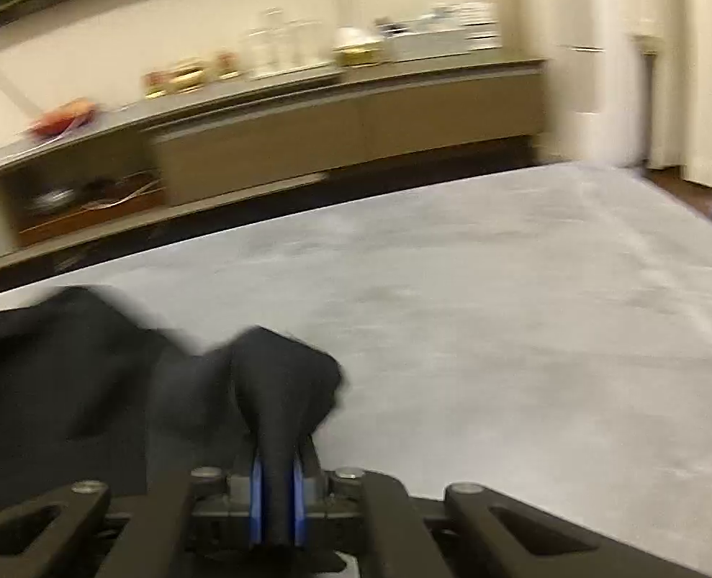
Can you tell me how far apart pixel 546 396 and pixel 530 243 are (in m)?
0.194

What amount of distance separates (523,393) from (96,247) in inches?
60.26

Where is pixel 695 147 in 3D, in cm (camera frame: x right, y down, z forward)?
(114.8, -48.2, 151.2)

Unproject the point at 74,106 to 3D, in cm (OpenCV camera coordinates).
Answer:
(-85.6, -59.2, 147.1)

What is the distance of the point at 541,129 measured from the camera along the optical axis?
1.591m

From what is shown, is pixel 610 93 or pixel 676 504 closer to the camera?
pixel 676 504

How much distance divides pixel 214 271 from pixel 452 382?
25.4 centimetres

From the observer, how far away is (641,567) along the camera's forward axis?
6.2 cm

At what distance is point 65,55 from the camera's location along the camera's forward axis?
1.451 metres

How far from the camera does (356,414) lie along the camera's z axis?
306 millimetres

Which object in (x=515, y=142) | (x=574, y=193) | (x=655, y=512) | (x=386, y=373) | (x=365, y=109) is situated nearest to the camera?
(x=655, y=512)

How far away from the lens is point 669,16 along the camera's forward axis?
1.385 metres

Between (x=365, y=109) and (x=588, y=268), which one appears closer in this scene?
(x=588, y=268)

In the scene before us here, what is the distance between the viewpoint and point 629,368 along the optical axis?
31.3cm

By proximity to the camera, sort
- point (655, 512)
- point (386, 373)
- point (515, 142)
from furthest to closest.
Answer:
1. point (515, 142)
2. point (386, 373)
3. point (655, 512)

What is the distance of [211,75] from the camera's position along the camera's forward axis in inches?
63.55

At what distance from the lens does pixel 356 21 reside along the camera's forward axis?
1655 mm

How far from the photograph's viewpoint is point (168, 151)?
1364 millimetres

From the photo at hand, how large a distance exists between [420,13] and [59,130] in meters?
1.241

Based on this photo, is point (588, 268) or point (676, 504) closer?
point (676, 504)

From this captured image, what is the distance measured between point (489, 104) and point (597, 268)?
1.240 metres

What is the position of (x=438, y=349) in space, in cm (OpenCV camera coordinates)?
(5.4, 3.8, 34.9)

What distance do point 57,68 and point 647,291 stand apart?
1751 millimetres
